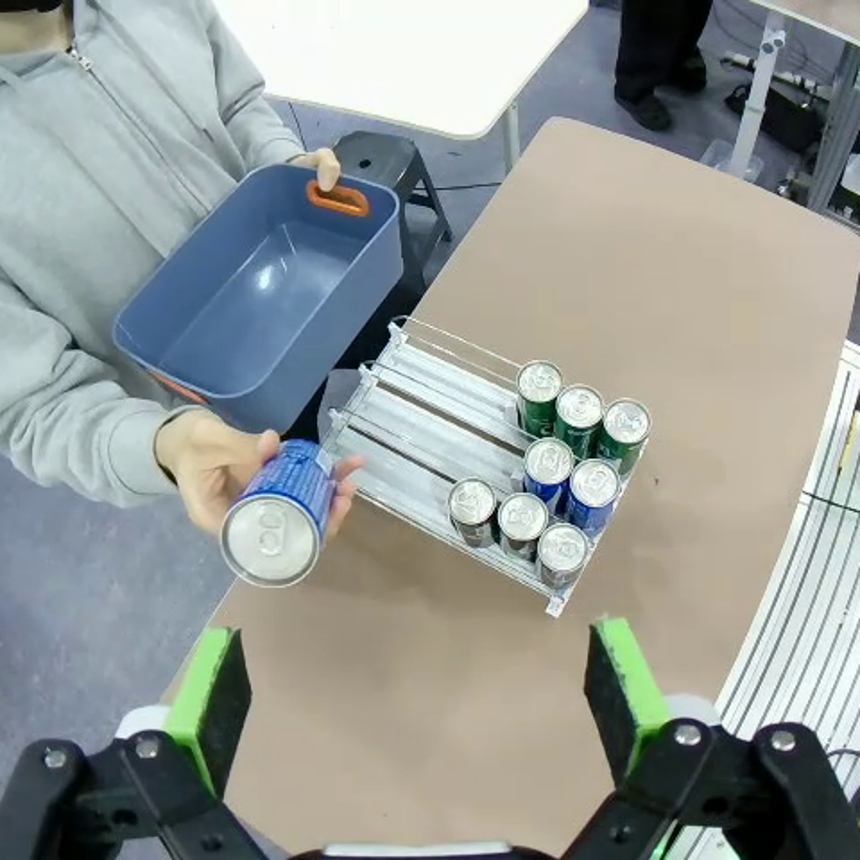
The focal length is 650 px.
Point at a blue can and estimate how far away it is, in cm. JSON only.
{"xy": [597, 484], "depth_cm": 63.6}
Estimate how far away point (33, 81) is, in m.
0.452
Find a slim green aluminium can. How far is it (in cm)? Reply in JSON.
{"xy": [581, 404], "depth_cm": 67.5}
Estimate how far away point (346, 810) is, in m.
0.669
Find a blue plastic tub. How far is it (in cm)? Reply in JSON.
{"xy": [246, 318], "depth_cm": 69.0}
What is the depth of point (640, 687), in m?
0.111
